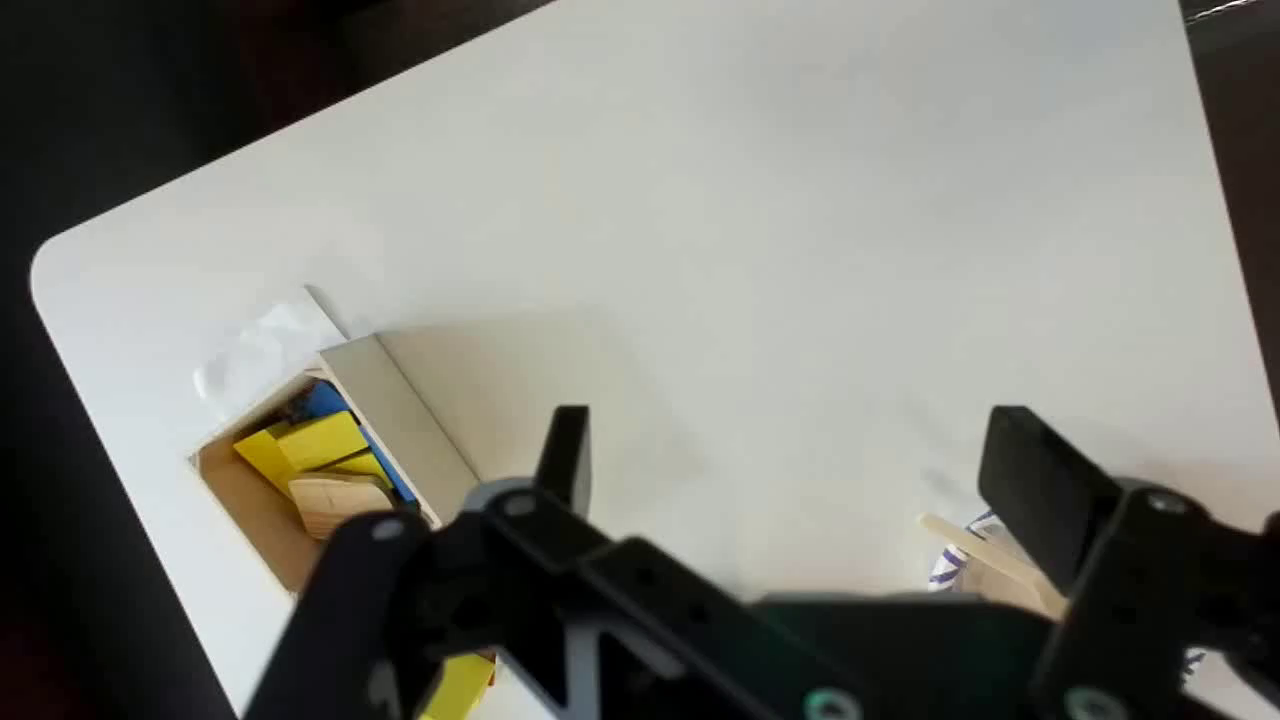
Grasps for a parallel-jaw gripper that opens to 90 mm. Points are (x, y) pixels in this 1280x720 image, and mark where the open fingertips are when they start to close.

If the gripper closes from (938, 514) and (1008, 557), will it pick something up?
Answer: No

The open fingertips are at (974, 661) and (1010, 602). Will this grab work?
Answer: No

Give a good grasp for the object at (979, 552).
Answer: [[957, 557], [986, 516]]

